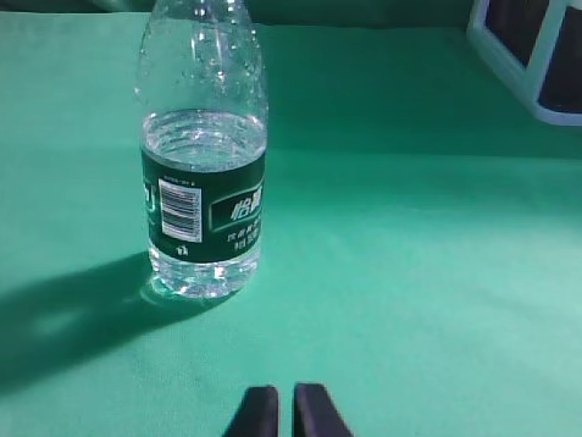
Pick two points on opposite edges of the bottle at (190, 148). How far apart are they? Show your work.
Physical span ≈ 5.8 cm
Edges: (142, 148), (265, 148)
Apparent span = 265 − 142 = 123 px
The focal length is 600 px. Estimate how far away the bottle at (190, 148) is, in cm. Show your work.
Distance = focal length × physical span ÷ apparent span = 600 × 5.8 ÷ 123 = 28.3 cm
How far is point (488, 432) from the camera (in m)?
0.275
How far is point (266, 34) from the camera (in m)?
0.649
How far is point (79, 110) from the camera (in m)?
0.492
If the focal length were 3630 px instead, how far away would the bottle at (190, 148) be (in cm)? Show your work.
Distance = focal length × physical span ÷ apparent span = 3630 × 5.8 ÷ 123 = 171.2 cm
